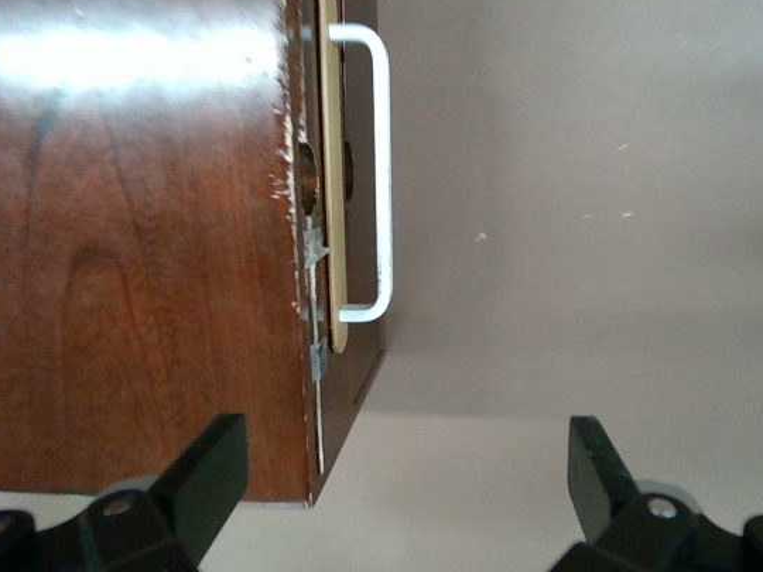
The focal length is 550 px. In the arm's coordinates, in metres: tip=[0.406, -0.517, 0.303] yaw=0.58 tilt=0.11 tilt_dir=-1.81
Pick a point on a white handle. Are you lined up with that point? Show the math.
White handle: at (361, 34)
Where the gripper would land: (460, 251)
Error right in the image ~ -0.043 m
Error up in the image ~ 0.149 m
Image right, in the arm's axes = (cos(yaw), sin(yaw)) = (cos(0.58), sin(0.58)) = (0.836, 0.548)
Image up, in the arm's axes = (-sin(yaw), cos(yaw)) = (-0.548, 0.836)
Move = error right * image right + error up * image up = -0.043 * (0.836, 0.548) + 0.149 * (-0.548, 0.836) = (-0.118, 0.101) m
New position = tip + move = (0.406, -0.517) + (-0.118, 0.101) = (0.288, -0.416) m
Length of the move = sqrt((-0.118)**2 + 0.101**2) = 0.155 m
Lined up (within 0.02 m)? 0.155 >= 0.02, so no
